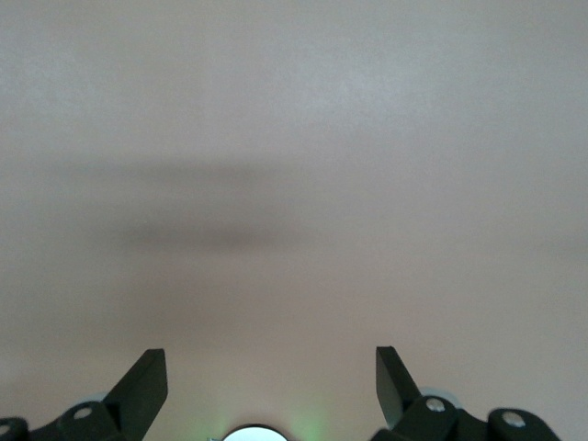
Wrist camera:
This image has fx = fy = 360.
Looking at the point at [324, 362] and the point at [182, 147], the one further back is the point at [324, 362].
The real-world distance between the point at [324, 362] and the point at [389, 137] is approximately 0.403 m.
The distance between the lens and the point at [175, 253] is 0.574 m.
